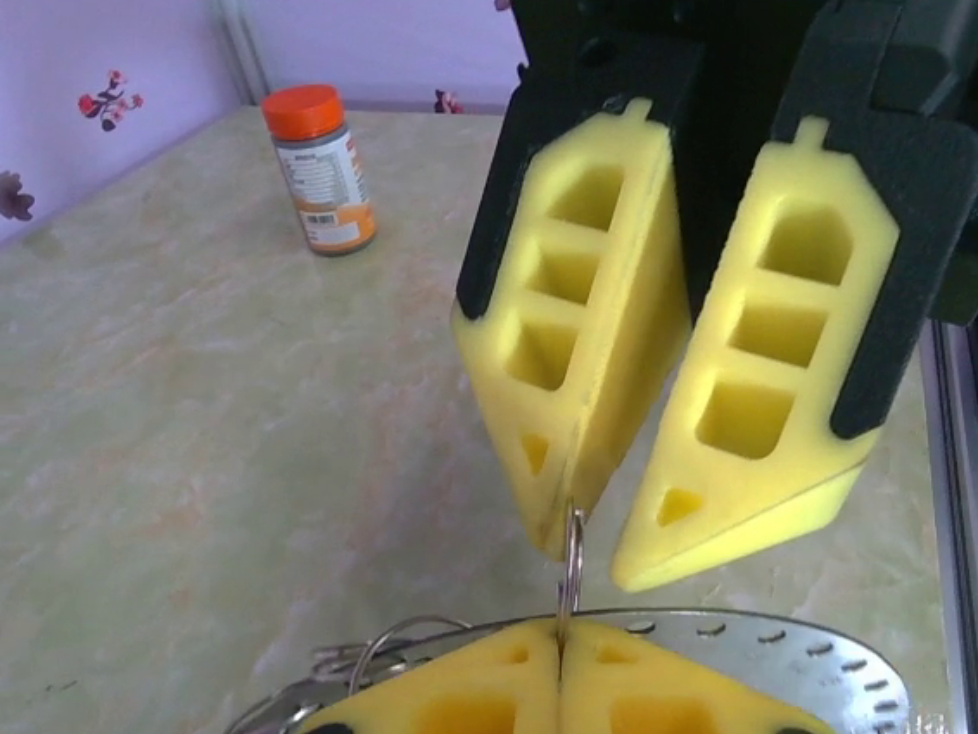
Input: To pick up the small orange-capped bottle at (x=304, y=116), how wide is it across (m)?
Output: about 0.051 metres
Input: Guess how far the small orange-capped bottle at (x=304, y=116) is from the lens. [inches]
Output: about 17.4 inches
